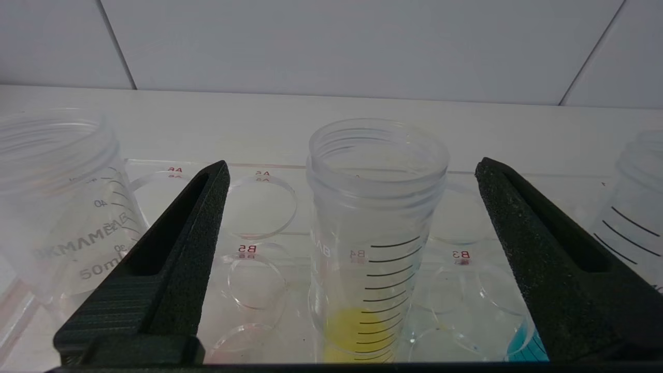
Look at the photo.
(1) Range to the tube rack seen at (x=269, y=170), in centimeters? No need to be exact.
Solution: 36 cm
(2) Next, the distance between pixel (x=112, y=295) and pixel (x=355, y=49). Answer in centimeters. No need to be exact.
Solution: 41 cm
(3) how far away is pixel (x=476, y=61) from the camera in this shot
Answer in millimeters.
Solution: 427 mm
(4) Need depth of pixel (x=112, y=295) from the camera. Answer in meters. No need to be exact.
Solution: 0.07 m
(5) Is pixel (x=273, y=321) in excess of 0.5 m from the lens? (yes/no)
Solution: no
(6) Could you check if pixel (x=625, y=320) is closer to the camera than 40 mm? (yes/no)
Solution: no
